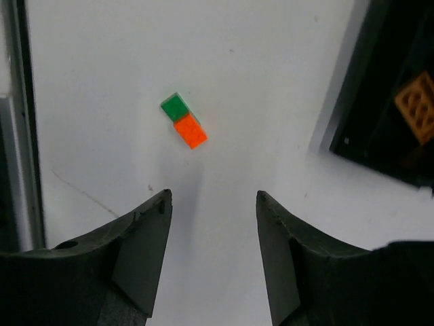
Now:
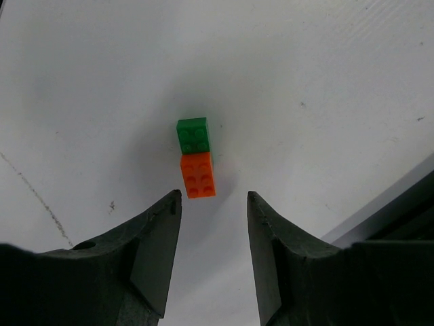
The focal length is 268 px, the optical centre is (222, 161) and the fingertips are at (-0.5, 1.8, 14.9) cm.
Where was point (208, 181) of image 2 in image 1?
[197, 130]
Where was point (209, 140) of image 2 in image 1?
[185, 104]
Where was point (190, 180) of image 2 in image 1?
[186, 135]
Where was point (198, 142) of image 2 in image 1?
[178, 108]
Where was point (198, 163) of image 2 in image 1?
[185, 122]
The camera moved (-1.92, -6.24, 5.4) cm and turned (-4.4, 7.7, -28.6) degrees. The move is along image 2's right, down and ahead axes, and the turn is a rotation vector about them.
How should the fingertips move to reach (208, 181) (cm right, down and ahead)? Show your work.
In image 1: (197, 130)
Lens distortion: small
With the camera's turn undone = (197, 130) rotated by (4.4, -7.7, 28.6) degrees = (185, 92)
Shift in y = 92 - 181 = -89 px
Pixels from centre = 92 - 161 = -69 px
Depth = (focal length * move down - pixels from centre * move ahead) / shift = (268 * (-6.24) - (-69) * 5.4) / (-89) = (-1672.32 - (-372.6)) / (-89) = -1299.72 / (-89) = 14.6 cm
Right of the camera = (x - centre x) * depth / focal length = (208 - 222) * 14.6 / 268 = -0.8 cm
Down from the camera = (y - centre y) * depth / focal length = (181 - 161) * 14.6 / 268 = 1.1 cm
From the fingertips = (right, down, depth) - fingertips = (-0.8, 1.1, 14.6) - (-0.5, 1.8, 14.9) = (-0.3, -0.7, -0.3) cm
Is that point where the fingertips would close? yes
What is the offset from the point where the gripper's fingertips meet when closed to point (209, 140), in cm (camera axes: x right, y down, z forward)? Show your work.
In image 1: (185, 104)
Lens distortion: small
With the camera's turn undone = (185, 104) rotated by (4.4, -7.7, 28.6) degrees = (186, 61)
Shift in y = 61 - 140 = -79 px
Pixels from centre = 61 - 161 = -100 px
Depth = (focal length * move down - pixels from centre * move ahead) / shift = (268 * (-6.24) - (-100) * 5.4) / (-79) = (-1672.32 - (-540)) / (-79) = -1132.32 / (-79) = 14.3 cm
Right of the camera = (x - centre x) * depth / focal length = (209 - 222) * 14.3 / 268 = -0.7 cm
Down from the camera = (y - centre y) * depth / focal length = (140 - 161) * 14.3 / 268 = -1.1 cm
From the fingertips = (right, down, depth) - fingertips = (-0.7, -1.1, 14.3) - (-0.5, 1.8, 14.9) = (-0.2, -2.9, -0.6) cm
Is that point where the fingertips would close? no
